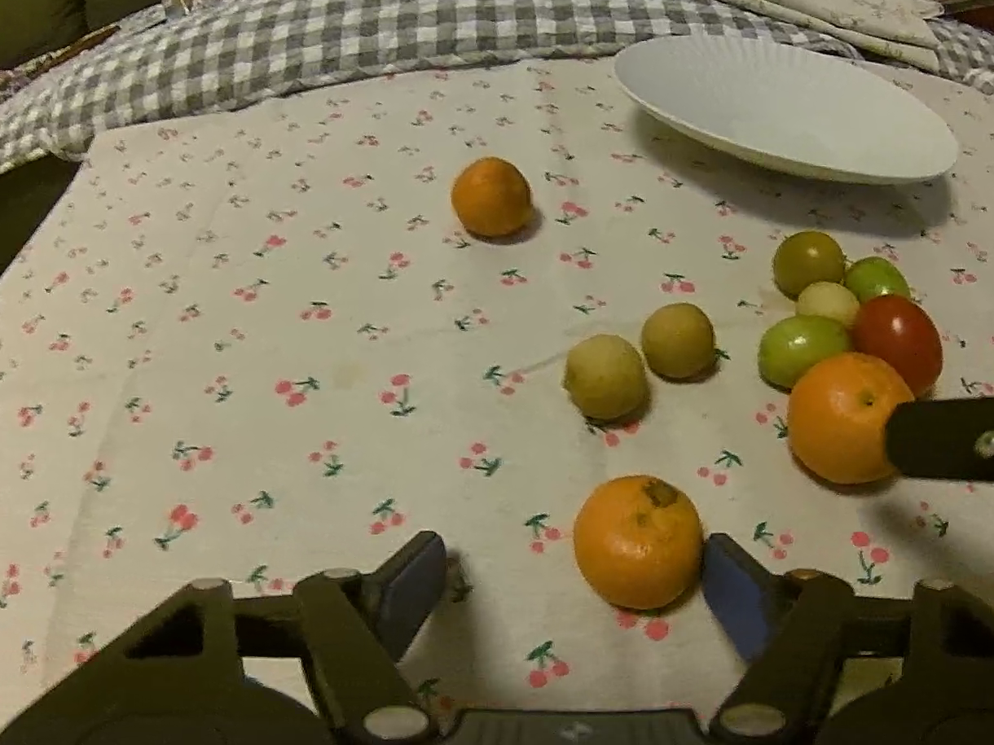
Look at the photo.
To grasp the larger orange @ (x=638, y=536), the gripper must open about 3 cm.
From the viewpoint of this photo, the larger orange @ (x=638, y=536) is 15 cm away.
Of the red tomato @ (x=891, y=330) and the white plate @ (x=792, y=109), the one nearer the lens is the red tomato.
